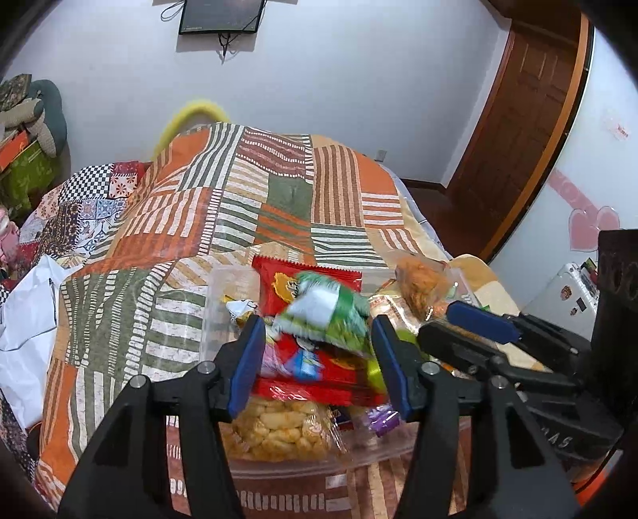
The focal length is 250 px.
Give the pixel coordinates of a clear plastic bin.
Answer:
[303, 461]

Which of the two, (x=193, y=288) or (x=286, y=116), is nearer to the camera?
(x=193, y=288)

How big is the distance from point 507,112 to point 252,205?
2.083m

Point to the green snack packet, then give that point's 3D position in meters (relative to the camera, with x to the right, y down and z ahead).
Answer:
(327, 315), at (0.004, 0.030, 0.125)

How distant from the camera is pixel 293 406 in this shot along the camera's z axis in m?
0.117

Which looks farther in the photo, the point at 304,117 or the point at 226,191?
the point at 304,117

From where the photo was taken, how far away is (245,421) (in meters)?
0.117

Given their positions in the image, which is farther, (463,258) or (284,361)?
(463,258)

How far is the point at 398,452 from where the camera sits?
134mm

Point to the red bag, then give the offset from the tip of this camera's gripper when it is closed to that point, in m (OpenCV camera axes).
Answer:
(267, 285), offset (-0.034, -0.018, 0.022)

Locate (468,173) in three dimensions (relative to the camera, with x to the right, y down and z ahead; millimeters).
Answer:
(1288, -740, 1767)

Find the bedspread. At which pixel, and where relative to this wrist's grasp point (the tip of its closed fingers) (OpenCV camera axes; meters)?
(279, 192), offset (-0.083, -0.169, 0.350)

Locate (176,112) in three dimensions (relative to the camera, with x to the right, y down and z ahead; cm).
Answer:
(-76.8, -77.5, 96.4)

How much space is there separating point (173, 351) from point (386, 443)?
19.8 centimetres

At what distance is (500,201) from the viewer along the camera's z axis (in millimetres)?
1491

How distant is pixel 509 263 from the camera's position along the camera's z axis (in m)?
1.044

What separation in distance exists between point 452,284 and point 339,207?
0.385 meters

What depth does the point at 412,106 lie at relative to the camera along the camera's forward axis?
4.619 feet

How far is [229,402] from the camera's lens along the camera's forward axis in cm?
6.2

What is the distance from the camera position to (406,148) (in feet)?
5.562

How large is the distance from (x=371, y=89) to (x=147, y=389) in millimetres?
1661

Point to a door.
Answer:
[518, 132]
